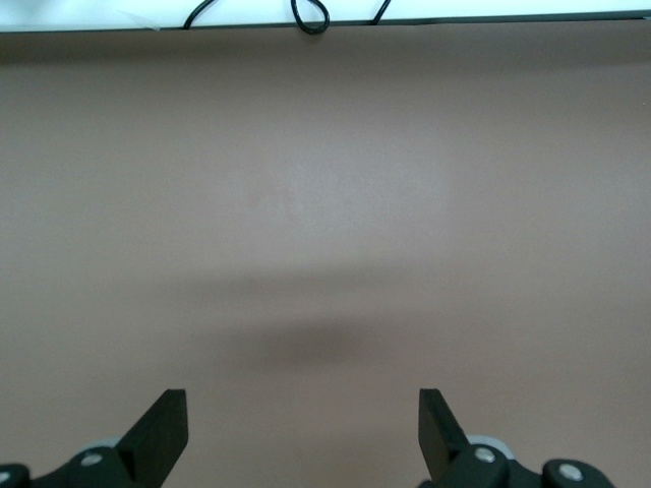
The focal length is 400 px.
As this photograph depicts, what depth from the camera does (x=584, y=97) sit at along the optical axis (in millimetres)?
470

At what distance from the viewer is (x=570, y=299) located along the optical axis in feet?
1.611

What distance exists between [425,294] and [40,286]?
46.6cm

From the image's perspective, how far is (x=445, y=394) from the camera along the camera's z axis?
494 mm

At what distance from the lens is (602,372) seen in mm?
499

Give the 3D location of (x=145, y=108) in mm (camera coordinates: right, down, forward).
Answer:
(-213, -164, 457)

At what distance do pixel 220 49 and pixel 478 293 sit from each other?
425 millimetres

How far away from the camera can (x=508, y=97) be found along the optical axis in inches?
18.42

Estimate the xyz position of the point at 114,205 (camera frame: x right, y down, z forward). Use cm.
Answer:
(-25.4, -5.0, 46.4)

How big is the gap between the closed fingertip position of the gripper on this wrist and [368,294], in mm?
324

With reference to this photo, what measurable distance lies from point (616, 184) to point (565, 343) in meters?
0.207

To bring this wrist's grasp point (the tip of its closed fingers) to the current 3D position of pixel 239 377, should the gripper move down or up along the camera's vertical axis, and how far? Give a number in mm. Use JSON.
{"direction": "down", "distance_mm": 98}

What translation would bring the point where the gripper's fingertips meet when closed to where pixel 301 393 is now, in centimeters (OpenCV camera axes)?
(-2.3, 11.9, 32.7)

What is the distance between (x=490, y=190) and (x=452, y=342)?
19.2 cm

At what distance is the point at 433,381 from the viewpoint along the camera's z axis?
49.3cm

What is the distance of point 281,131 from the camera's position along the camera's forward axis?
0.464 m

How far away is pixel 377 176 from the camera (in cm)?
47.2

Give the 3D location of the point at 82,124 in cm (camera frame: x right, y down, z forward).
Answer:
(-28.7, -14.5, 45.5)

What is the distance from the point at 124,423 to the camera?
1.588 feet

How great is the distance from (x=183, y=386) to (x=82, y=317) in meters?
0.147

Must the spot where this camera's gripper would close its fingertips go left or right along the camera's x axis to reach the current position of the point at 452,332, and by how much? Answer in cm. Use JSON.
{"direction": "right", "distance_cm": 16.4}

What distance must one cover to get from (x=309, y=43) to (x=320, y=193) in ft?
0.575
